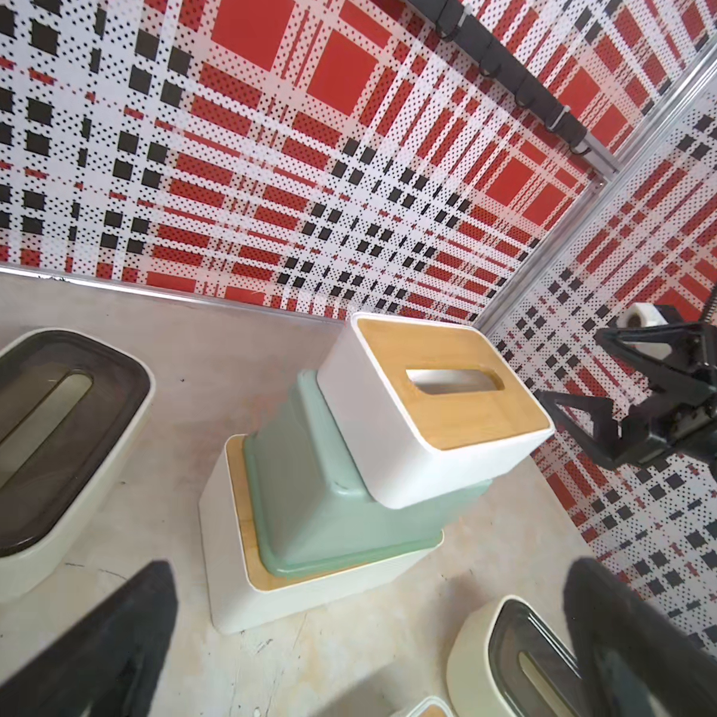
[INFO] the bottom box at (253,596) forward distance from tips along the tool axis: 0.13m
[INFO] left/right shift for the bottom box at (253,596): 0.08m to the left
